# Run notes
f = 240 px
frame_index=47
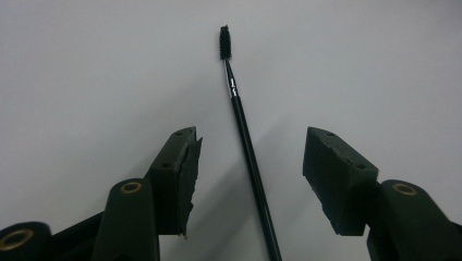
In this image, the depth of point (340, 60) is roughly 16.9 cm.
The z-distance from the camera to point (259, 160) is 13.9 cm.
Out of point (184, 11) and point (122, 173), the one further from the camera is point (184, 11).
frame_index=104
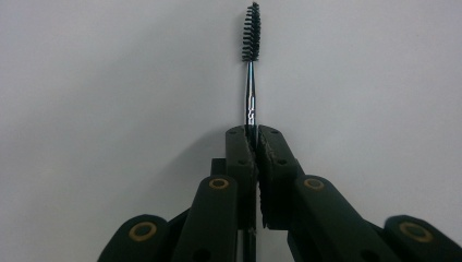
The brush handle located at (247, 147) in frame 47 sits 13.9 cm from the camera.
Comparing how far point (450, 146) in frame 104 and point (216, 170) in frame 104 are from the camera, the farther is point (450, 146) in frame 104.
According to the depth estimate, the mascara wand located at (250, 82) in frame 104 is 11.5 cm from the camera.
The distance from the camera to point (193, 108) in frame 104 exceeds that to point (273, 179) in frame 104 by 4.2 cm.
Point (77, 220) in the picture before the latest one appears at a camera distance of 12.2 cm.
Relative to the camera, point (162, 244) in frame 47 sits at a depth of 12.0 cm.
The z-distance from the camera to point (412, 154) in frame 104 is 11.6 cm.
